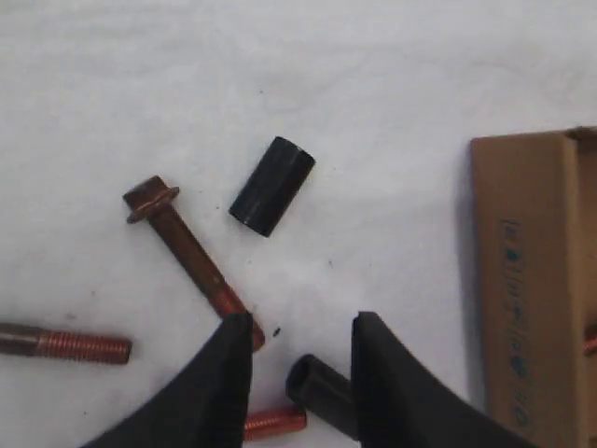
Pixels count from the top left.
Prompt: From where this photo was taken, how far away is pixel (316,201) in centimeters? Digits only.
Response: 17.3

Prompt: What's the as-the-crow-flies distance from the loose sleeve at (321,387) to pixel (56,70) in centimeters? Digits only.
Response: 14.3

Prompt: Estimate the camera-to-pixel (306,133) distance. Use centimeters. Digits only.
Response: 17.0

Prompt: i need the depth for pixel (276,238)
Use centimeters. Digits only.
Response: 17.1

